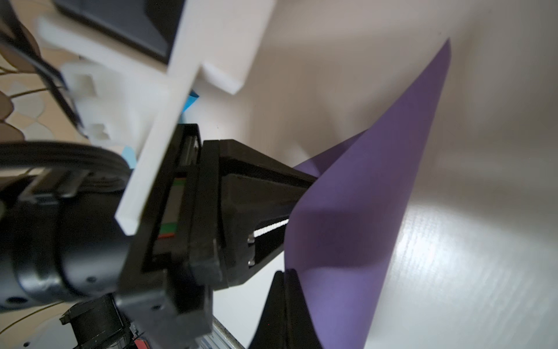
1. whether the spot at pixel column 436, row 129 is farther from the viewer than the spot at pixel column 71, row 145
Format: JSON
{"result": true}
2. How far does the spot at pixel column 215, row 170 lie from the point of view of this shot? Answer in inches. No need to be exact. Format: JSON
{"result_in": 4}
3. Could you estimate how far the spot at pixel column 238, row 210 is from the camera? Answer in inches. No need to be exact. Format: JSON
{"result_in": 3}
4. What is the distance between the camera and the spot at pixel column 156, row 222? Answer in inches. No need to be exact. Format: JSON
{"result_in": 3}
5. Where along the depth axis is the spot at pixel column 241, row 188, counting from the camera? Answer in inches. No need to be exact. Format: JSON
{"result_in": 4}
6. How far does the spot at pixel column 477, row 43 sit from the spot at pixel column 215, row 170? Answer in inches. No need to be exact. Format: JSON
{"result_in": 5}
